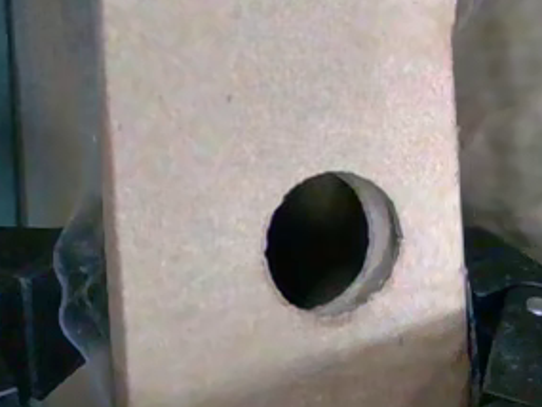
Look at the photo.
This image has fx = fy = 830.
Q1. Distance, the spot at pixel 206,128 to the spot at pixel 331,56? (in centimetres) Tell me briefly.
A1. About 2.0 cm apart.

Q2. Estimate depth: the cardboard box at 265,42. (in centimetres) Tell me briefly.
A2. 10.7 cm.

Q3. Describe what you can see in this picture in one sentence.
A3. A flat, light brown panel with a round hole through it fills most of the view, with dark parts at the lower left and right edges.

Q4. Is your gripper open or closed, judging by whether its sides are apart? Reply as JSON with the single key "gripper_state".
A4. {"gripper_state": "open"}

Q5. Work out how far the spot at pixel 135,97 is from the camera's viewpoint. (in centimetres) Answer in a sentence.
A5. Its depth is about 10.1 cm.

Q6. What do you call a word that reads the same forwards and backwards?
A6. It is called a palindrome.

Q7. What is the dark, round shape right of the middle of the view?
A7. It is a hole cut through the light brown panel.

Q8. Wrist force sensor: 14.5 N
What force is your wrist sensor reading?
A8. 14.5 N

